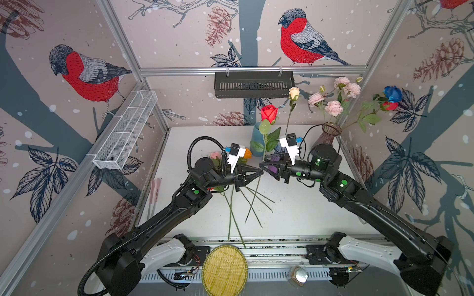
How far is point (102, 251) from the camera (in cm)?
41.1
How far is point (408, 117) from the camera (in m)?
0.72
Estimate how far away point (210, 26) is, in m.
0.84
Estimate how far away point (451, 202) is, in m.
0.57
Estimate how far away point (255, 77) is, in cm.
98.0
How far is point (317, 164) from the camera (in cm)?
50.5
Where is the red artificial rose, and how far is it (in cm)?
(368, 114), 81.4 cm
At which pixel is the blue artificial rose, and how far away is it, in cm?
(393, 94), 72.9 cm
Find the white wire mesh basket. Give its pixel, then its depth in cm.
(113, 157), 70.4 cm
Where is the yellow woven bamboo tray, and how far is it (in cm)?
(225, 270), 70.4 cm
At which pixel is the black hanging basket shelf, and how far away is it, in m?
(246, 83), 1.103 m
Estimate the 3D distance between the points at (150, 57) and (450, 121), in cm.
124.5
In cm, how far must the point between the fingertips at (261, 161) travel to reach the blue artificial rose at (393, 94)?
61.9
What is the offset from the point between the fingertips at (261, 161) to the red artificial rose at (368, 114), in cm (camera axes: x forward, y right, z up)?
20.2, 50.7, 18.9
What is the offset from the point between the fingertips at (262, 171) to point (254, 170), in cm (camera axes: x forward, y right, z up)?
-1.4, -2.7, 0.7
